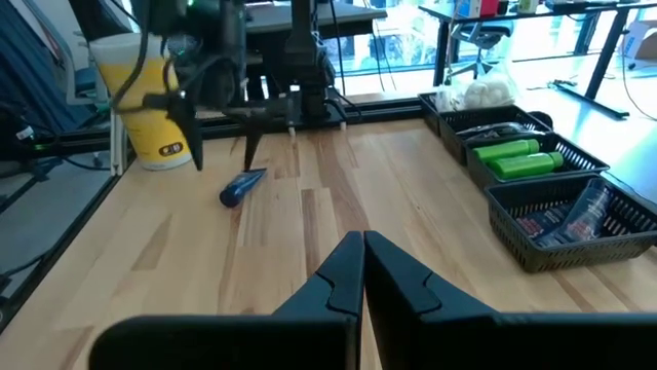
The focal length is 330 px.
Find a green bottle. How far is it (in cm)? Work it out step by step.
Pixel: (539, 163)
Edges: (493, 170), (563, 161)
Span in pixels = sqrt((563 - 493)**2 + (170 - 161)**2) = 71 px
Physical span ~ 9.9 cm
Distance from the camera = focal length * physical span / span in pixels = 330 * 9.9 / 71 = 46.0 cm
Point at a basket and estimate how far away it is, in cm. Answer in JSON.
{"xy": [580, 162], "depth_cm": 46.4}
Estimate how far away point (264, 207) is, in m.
0.492
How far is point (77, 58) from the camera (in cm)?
225.2
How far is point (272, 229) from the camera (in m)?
0.450
